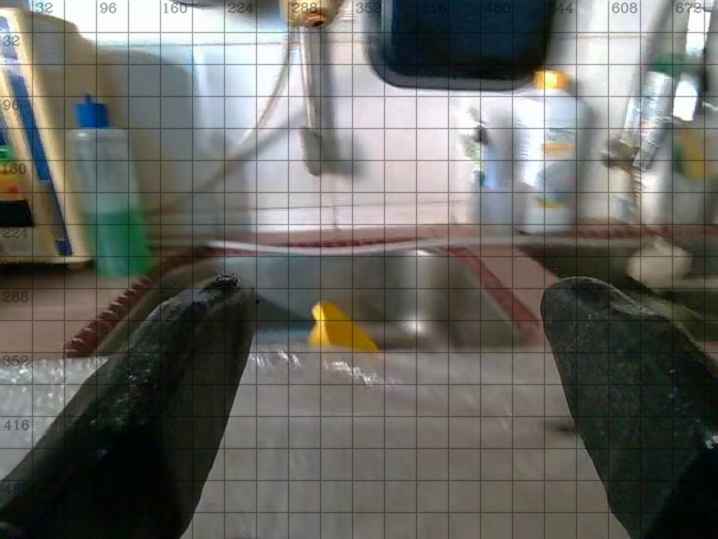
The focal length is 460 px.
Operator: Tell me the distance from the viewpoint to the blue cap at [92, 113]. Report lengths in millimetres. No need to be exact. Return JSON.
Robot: {"answer_mm": 484}
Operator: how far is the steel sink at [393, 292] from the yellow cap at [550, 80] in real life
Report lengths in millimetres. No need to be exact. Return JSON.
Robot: {"answer_mm": 369}
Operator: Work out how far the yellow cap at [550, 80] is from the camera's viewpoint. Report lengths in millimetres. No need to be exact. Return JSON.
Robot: {"answer_mm": 620}
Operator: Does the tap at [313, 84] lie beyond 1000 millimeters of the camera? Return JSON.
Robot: {"answer": false}
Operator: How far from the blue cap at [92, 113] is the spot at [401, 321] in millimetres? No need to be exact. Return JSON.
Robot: {"answer_mm": 467}
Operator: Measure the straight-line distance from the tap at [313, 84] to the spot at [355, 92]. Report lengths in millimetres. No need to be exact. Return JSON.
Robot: {"answer_mm": 63}
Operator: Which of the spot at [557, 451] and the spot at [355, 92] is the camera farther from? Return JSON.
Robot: {"answer": "spot at [355, 92]"}
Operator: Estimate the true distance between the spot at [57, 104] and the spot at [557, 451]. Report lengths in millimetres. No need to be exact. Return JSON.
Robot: {"answer_mm": 571}
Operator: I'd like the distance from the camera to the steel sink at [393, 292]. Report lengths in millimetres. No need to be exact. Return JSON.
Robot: {"answer_mm": 658}
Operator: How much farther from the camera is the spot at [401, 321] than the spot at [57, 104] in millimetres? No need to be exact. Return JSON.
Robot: {"answer_mm": 178}
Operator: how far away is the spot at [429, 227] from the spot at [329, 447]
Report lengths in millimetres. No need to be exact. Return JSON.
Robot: {"answer_mm": 505}
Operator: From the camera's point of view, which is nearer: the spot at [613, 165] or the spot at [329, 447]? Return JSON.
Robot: {"answer": "spot at [329, 447]"}
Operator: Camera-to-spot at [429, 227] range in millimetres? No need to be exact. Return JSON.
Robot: {"answer_mm": 708}
